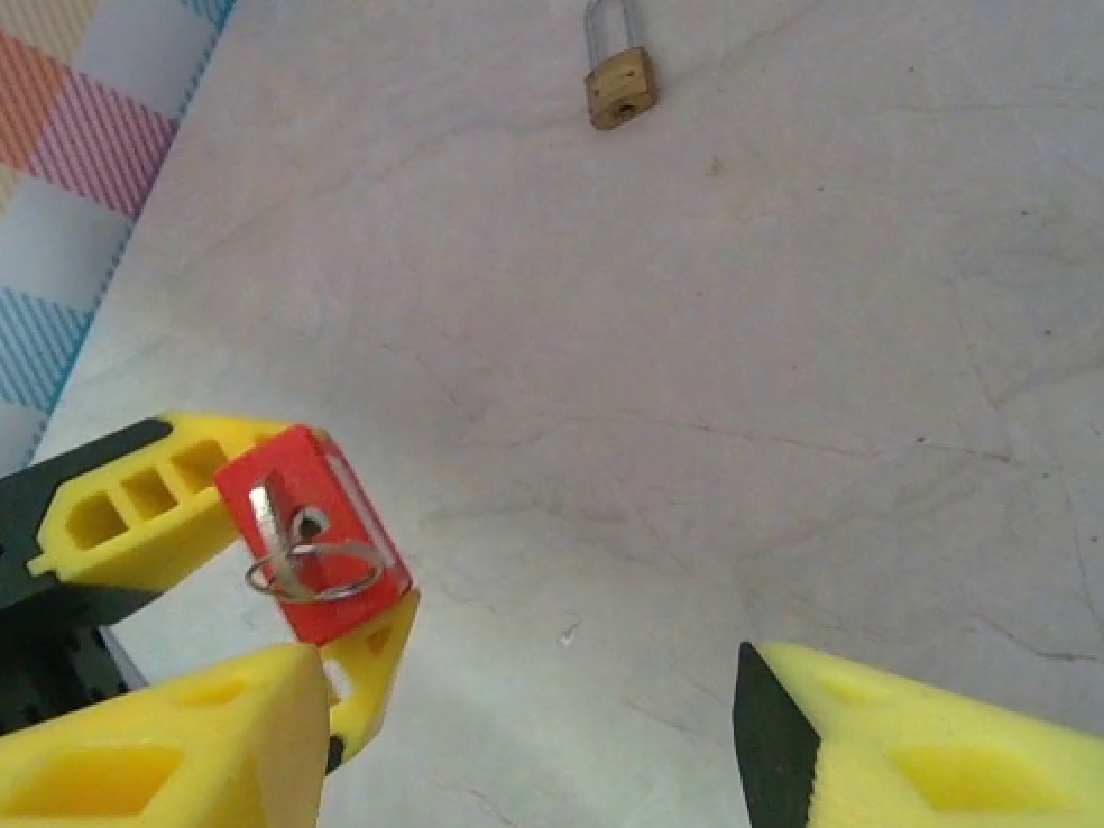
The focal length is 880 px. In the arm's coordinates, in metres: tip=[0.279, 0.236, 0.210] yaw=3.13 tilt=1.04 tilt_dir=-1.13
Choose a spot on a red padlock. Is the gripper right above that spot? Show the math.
Red padlock: pixel (326, 555)
Going straight down, the gripper lands at: (973, 723)
Error right in the picture ≈ -0.068 m
Error up in the picture ≈ 0.028 m
Picture right, in the arm's axes = (cos(yaw), sin(yaw)) = (cos(3.13), sin(3.13)) = (-1.000, 0.012)
Picture up, in the arm's axes = (-sin(yaw), cos(yaw)) = (-0.012, -1.000)
Move = error right · picture right + error up · picture up = -0.068 · (-1.000, 0.012) + 0.028 · (-0.012, -1.000) = (0.068, -0.029) m
New position = tip + move = (0.279, 0.236) + (0.068, -0.029) = (0.347, 0.207) m
Length of the move = √(0.068² + (-0.029)²) = 0.074 m
Lined up (within 0.02 m)? 0.074 ≥ 0.02, so no
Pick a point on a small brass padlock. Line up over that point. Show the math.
Small brass padlock: pixel (624, 79)
Going straight down, the gripper lands at: (973, 723)
Error right in the picture ≈ -0.080 m
Error up in the picture ≈ 0.255 m
Picture right, in the arm's axes = (cos(yaw), sin(yaw)) = (cos(3.13), sin(3.13)) = (-1.000, 0.012)
Picture up, in the arm's axes = (-sin(yaw), cos(yaw)) = (-0.012, -1.000)
Move = error right · picture right + error up · picture up = -0.080 · (-1.000, 0.012) + 0.255 · (-0.012, -1.000) = (0.077, -0.256) m
New position = tip + move = (0.279, 0.236) + (0.077, -0.256) = (0.356, -0.020) m
Length of the move = √(0.077² + (-0.256)²) = 0.267 m
Lined up to begin with (within 0.02 m)? 0.267 ≥ 0.02, so no
